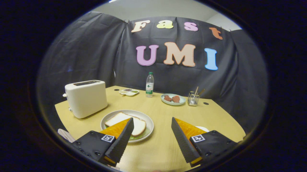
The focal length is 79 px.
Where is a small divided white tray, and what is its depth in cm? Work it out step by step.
Location: (129, 92)
Endpoints: (118, 92), (139, 92)
Apparent size = 139 - 118 = 21 px
Real size: about 19.0 cm
Depth = focal length * real size / apparent size = 79 * 19.0 / 21 = 71.5 cm
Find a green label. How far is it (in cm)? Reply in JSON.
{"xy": [149, 84], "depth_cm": 64.7}
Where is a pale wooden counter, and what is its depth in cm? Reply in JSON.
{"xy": [162, 146], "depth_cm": 19.9}
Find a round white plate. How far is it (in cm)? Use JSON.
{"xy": [149, 122], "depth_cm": 29.8}
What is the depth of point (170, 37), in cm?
80.8
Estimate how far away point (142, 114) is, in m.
0.340
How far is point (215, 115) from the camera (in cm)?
40.4
